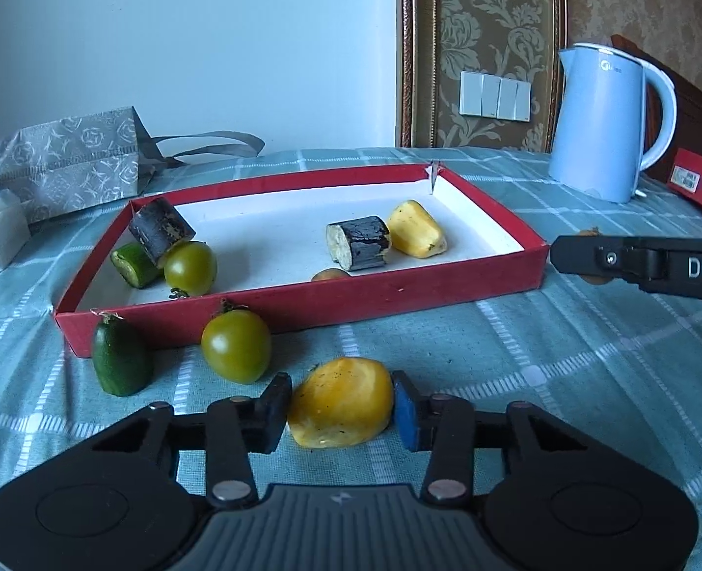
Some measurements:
Q: Does the spot at pixel (295, 63) fall at a range of less than 10 inches from the camera? Answer yes or no.
A: no
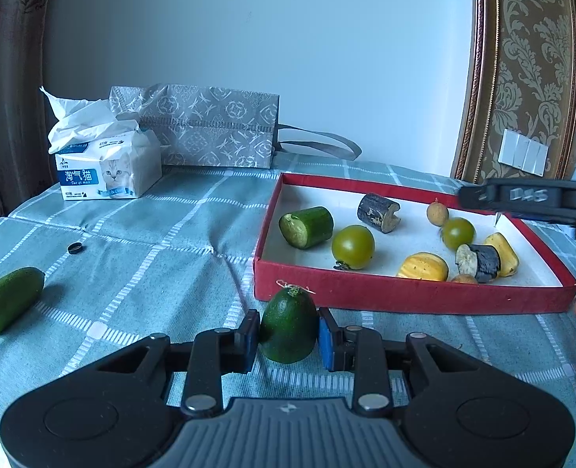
Q: Does the spot at pixel (283, 292) fall at a range of less than 12 inches from the camera? Answer yes or no.
A: yes
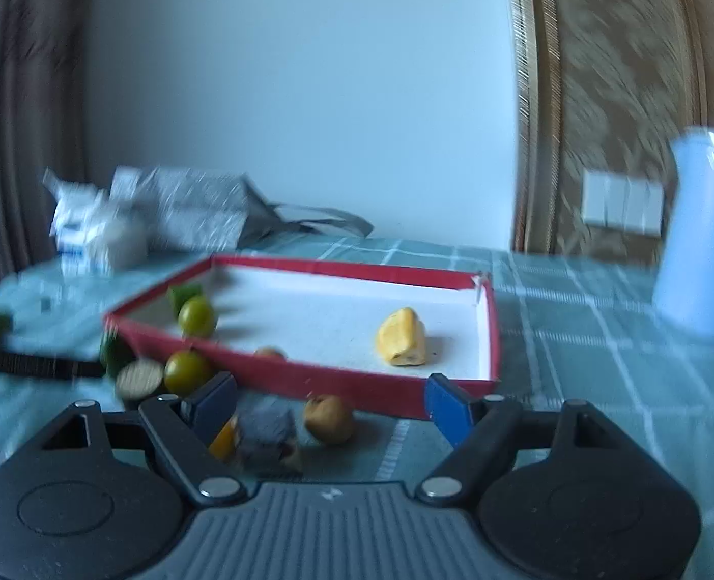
Q: Does the spot at pixel (34, 149) fall at a range of less than 20 inches from the camera? Answer yes or no.
A: no
